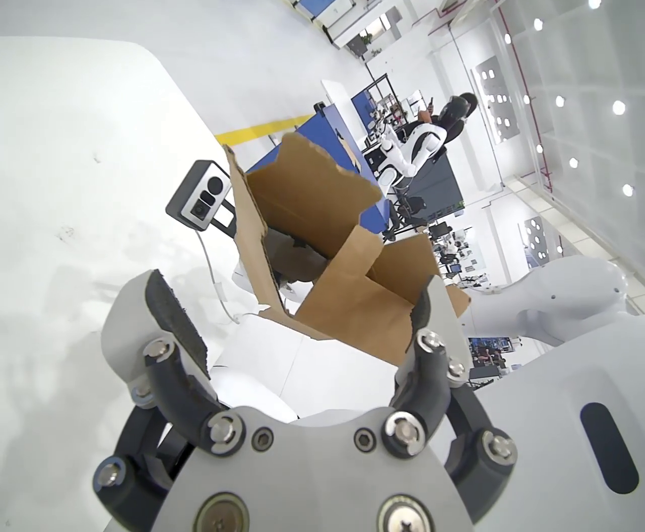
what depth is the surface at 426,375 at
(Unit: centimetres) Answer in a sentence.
The surface at 426,375 appears at a camera distance of 7.5 centimetres.

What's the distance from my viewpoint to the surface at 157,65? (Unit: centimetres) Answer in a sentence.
Seen from the camera, the surface at 157,65 lies at a depth of 50.4 centimetres.

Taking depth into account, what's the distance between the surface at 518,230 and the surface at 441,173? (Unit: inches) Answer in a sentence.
distance from the surface at 518,230 to the surface at 441,173 is roughly 127.4 inches

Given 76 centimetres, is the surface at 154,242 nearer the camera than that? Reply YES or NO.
YES

